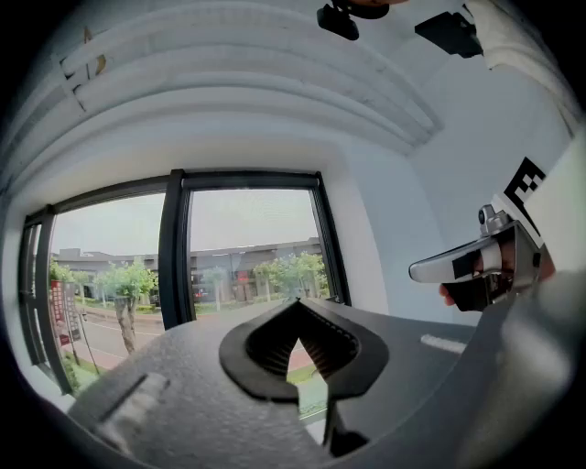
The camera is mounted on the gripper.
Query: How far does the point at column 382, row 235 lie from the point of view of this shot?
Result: about 0.57 meters
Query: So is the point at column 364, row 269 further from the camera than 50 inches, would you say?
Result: no
